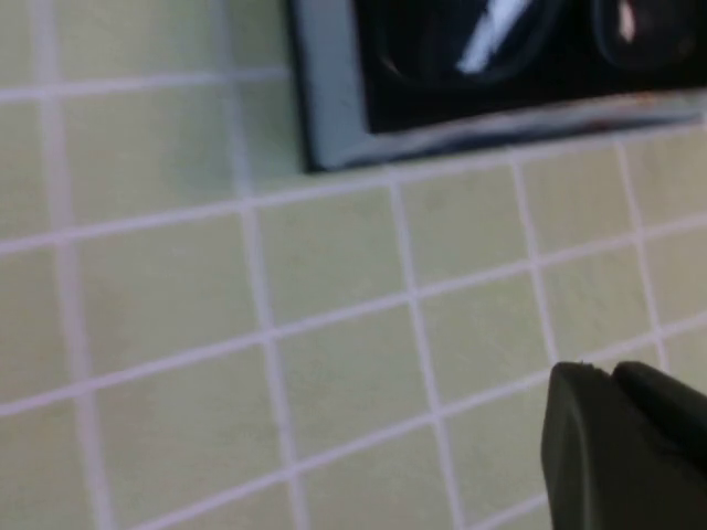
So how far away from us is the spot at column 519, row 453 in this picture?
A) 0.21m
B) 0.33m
A
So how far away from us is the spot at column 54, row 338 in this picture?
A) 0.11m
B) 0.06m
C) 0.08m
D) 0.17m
D
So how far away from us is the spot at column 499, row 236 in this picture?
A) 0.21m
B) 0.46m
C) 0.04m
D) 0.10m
A
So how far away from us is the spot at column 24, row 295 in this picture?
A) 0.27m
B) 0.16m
B
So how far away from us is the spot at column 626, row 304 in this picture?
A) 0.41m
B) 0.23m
B
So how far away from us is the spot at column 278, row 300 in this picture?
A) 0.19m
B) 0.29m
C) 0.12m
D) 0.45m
A
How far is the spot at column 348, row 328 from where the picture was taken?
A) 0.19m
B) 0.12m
A
